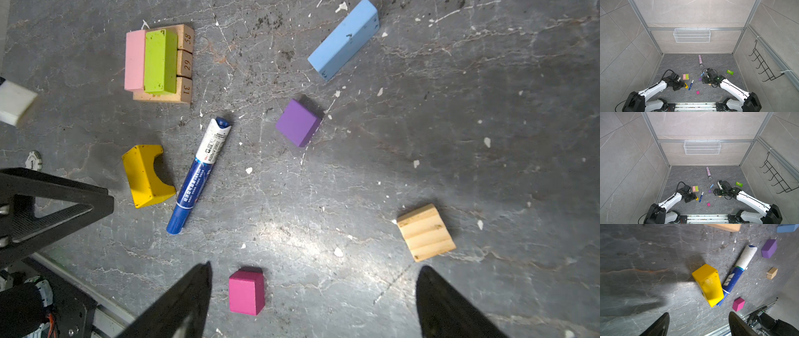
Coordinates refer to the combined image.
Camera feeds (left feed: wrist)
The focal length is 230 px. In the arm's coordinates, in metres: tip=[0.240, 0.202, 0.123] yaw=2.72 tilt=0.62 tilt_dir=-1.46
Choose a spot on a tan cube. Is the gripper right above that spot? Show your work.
Tan cube: at (425, 232)
Spot straight below the gripper: (356, 213)
Gap right in the picture ~ 0.052 m
Gap up in the picture ~ -0.006 m
Picture right, in the arm's axes = (cos(yaw), sin(yaw)) = (cos(2.72), sin(2.72)) = (-0.912, 0.409)
Picture up, in the arm's axes = (-sin(yaw), cos(yaw)) = (-0.409, -0.912)
Move = gap right * picture right + gap up * picture up = 0.052 * (-0.912, 0.409) + (-0.006) * (-0.409, -0.912) = (-0.045, 0.027) m
Target = tip + move = (0.240, 0.202) + (-0.045, 0.027) = (0.195, 0.229) m
Length of the move = sqrt((-0.045)**2 + 0.027**2) = 0.052 m
Lined up (within 0.02 m)? 0.052 >= 0.02, so no
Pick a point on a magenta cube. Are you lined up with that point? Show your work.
Magenta cube: at (247, 290)
Spot straight below the gripper: (356, 213)
Gap right in the picture ~ -0.100 m
Gap up in the picture ~ -0.071 m
Picture right, in the arm's axes = (cos(yaw), sin(yaw)) = (cos(2.72), sin(2.72)) = (-0.912, 0.409)
Picture up, in the arm's axes = (-sin(yaw), cos(yaw)) = (-0.409, -0.912)
Move = gap right * picture right + gap up * picture up = -0.100 * (-0.912, 0.409) + (-0.071) * (-0.409, -0.912) = (0.120, 0.024) m
Target = tip + move = (0.240, 0.202) + (0.120, 0.024) = (0.360, 0.226) m
Length of the move = sqrt(0.120**2 + 0.024**2) = 0.122 m
Lined up (within 0.02 m)? 0.122 >= 0.02, so no
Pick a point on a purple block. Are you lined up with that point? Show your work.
Purple block: at (297, 122)
Spot straight below the gripper: (356, 213)
Gap right in the picture ~ -0.047 m
Gap up in the picture ~ 0.074 m
Picture right, in the arm's axes = (cos(yaw), sin(yaw)) = (cos(2.72), sin(2.72)) = (-0.912, 0.409)
Picture up, in the arm's axes = (-sin(yaw), cos(yaw)) = (-0.409, -0.912)
Move = gap right * picture right + gap up * picture up = -0.047 * (-0.912, 0.409) + 0.074 * (-0.409, -0.912) = (0.013, -0.087) m
Target = tip + move = (0.240, 0.202) + (0.013, -0.087) = (0.253, 0.115) m
Length of the move = sqrt(0.013**2 + (-0.087)**2) = 0.088 m
Lined up (within 0.02 m)? 0.088 >= 0.02, so no
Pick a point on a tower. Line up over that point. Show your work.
Tower: at (157, 63)
Spot straight below the gripper: (356, 213)
Gap right in the picture ~ -0.198 m
Gap up in the picture ~ 0.136 m
Picture right, in the arm's axes = (cos(yaw), sin(yaw)) = (cos(2.72), sin(2.72)) = (-0.912, 0.409)
Picture up, in the arm's axes = (-sin(yaw), cos(yaw)) = (-0.409, -0.912)
Move = gap right * picture right + gap up * picture up = -0.198 * (-0.912, 0.409) + 0.136 * (-0.409, -0.912) = (0.125, -0.205) m
Target = tip + move = (0.240, 0.202) + (0.125, -0.205) = (0.365, -0.003) m
Length of the move = sqrt(0.125**2 + (-0.205)**2) = 0.240 m
Already lined up (within 0.02 m)? 0.240 >= 0.02, so no
